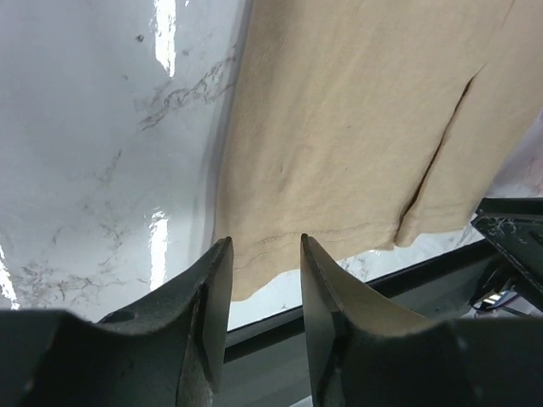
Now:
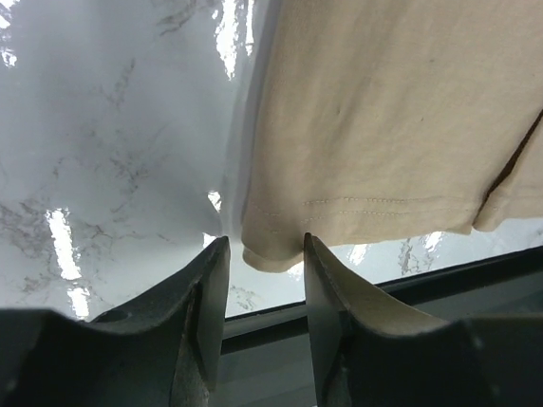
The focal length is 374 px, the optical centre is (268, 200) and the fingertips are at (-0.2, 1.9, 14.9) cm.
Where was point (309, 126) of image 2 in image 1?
[259, 184]
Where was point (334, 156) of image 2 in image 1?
[281, 202]
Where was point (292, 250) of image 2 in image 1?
[252, 281]
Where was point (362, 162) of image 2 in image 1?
[302, 205]
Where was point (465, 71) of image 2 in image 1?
[374, 131]
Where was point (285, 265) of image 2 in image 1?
[246, 294]
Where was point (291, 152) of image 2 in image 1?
[246, 204]
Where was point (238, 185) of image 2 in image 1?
[204, 234]
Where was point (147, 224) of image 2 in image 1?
[129, 272]
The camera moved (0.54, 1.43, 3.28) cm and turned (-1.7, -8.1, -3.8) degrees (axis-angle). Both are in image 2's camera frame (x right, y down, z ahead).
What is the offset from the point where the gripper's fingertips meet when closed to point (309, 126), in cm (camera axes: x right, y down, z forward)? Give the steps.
Same point in image 1: (259, 184)
Lens distortion: small
With the camera's turn undone = (259, 184) rotated by (1.7, 8.1, 3.8) degrees = (314, 174)
Shift in y = 174 - 126 = 48 px
Pixels from centre = 174 - 200 = -26 px
Depth = (focal length * move down - pixels from centre * move ahead) / shift = (374 * 1.43 - (-26) * 3.28) / 48 = (534.82 - (-85.28)) / 48 = 620.1 / 48 = 12.9 cm
Right of the camera = (x - centre x) * depth / focal length = (309 - 268) * 12.9 / 374 = 1.4 cm
Down from the camera = (y - centre y) * depth / focal length = (126 - 200) * 12.9 / 374 = -2.6 cm
From the fingertips = (right, down, depth) - fingertips = (1.4, -2.6, 12.9) - (-0.2, 1.9, 14.9) = (1.6, -4.5, -2.0) cm
Would the fingertips close on that exact spot? no
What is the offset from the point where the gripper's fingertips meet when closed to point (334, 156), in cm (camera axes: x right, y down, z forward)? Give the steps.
Same point in image 1: (281, 202)
Lens distortion: small
With the camera's turn undone = (281, 202) rotated by (1.7, 8.1, 3.8) degrees = (335, 193)
Shift in y = 193 - 156 = 37 px
Pixels from centre = 193 - 200 = -7 px
Depth = (focal length * move down - pixels from centre * move ahead) / shift = (374 * 1.43 - (-7) * 3.28) / 37 = (534.82 - (-22.96)) / 37 = 557.78 / 37 = 15.1 cm
Right of the camera = (x - centre x) * depth / focal length = (334 - 268) * 15.1 / 374 = 2.7 cm
Down from the camera = (y - centre y) * depth / focal length = (156 - 200) * 15.1 / 374 = -1.8 cm
From the fingertips = (right, down, depth) - fingertips = (2.7, -1.8, 15.1) - (-0.2, 1.9, 14.9) = (2.9, -3.7, 0.2) cm
Would the fingertips close on that exact spot? no
